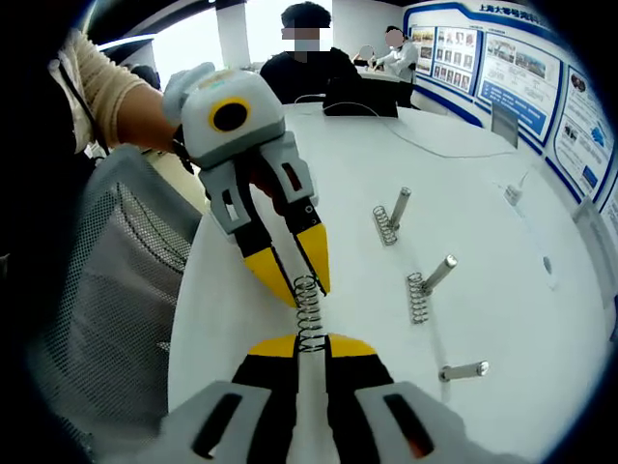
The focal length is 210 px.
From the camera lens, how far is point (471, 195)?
27.8cm

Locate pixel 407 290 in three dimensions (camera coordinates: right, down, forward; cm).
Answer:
(9.5, 5.2, 18.6)

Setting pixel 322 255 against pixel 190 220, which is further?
pixel 190 220

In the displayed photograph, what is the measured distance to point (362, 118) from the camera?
480mm

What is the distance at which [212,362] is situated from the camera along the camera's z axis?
14.6cm

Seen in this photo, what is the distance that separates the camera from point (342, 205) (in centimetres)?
26.2

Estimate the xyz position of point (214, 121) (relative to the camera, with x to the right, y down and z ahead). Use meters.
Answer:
(-0.061, -0.073, 0.101)

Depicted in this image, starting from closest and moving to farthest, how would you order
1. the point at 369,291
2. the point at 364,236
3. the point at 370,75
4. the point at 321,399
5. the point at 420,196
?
the point at 321,399, the point at 369,291, the point at 364,236, the point at 420,196, the point at 370,75

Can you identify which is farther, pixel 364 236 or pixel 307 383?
pixel 364 236

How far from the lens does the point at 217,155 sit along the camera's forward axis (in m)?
0.132

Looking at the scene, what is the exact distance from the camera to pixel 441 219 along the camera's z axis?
0.798 ft

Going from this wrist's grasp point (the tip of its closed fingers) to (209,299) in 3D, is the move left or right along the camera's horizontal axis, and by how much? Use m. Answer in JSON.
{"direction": "left", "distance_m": 0.112}

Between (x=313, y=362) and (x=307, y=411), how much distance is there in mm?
46

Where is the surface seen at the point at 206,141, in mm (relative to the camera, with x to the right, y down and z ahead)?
(-73, -67, 114)

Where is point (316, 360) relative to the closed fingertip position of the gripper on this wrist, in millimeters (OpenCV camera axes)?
(-1, 41, 26)

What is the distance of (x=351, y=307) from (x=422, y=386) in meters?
0.106

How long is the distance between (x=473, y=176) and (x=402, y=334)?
377 mm

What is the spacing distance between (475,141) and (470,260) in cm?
55.2

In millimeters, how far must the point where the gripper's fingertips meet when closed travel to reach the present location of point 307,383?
60

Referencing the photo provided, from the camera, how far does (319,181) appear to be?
29.5 centimetres

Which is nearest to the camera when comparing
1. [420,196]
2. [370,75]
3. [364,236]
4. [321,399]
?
[321,399]

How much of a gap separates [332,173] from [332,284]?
0.186 metres

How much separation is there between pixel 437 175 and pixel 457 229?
0.133m

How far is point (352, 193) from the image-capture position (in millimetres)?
276

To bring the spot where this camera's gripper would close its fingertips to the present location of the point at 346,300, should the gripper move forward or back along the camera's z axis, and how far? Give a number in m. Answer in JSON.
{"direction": "forward", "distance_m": 0.059}

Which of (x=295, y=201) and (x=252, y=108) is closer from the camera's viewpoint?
(x=252, y=108)

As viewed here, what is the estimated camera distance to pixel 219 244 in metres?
0.230
